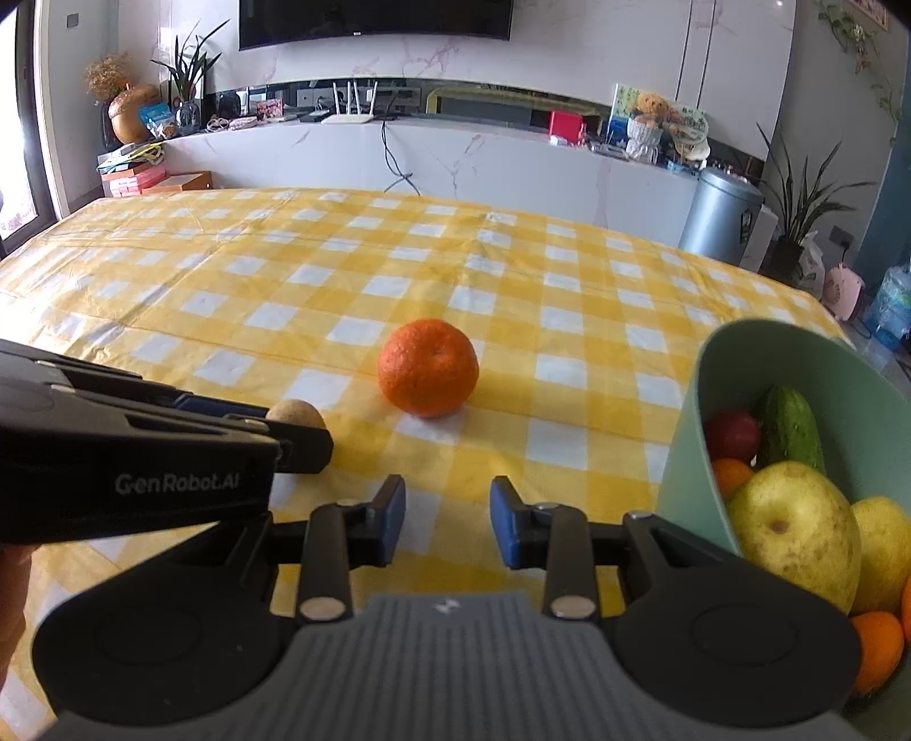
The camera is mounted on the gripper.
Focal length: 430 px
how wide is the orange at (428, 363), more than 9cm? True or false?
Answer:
False
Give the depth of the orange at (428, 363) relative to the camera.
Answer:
19.0cm
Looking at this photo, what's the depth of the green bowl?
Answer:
15.9cm
